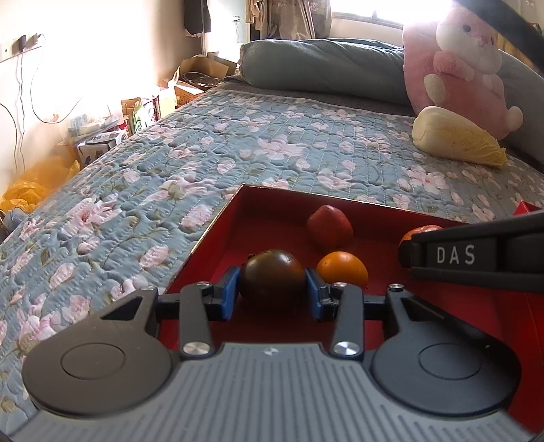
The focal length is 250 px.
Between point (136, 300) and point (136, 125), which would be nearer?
point (136, 300)

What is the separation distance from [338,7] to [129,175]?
235.3 centimetres

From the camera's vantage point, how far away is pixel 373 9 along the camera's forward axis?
1.555 meters

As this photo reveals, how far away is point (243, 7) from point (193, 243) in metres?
2.055

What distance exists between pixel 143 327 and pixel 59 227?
0.721 ft

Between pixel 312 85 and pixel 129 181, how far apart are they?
0.514 metres

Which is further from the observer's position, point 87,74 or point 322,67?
point 87,74

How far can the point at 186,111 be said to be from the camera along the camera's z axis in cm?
46.1

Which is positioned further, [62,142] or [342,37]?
[342,37]

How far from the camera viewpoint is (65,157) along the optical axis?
82.1cm

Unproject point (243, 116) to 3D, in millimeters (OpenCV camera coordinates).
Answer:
(-52, -175, 433)

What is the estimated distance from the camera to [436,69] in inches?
15.90

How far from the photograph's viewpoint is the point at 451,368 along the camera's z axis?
0.144 ft

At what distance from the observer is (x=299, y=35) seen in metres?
1.725

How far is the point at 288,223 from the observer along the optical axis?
208mm

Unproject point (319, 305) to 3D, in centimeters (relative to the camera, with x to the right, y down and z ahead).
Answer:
(2.0, 3.9, 10.2)

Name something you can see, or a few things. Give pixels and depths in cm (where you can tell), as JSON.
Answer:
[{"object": "red apple", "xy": [329, 225], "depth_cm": 17.9}, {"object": "larger tangerine", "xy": [420, 232]}, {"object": "red box", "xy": [218, 221], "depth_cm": 17.5}, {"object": "dark tomato", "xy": [272, 279], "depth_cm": 12.9}, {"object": "napa cabbage", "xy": [455, 137], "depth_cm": 31.5}, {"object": "pink plush toy", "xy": [458, 64], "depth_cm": 36.3}]

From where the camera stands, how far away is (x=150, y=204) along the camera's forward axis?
230 mm
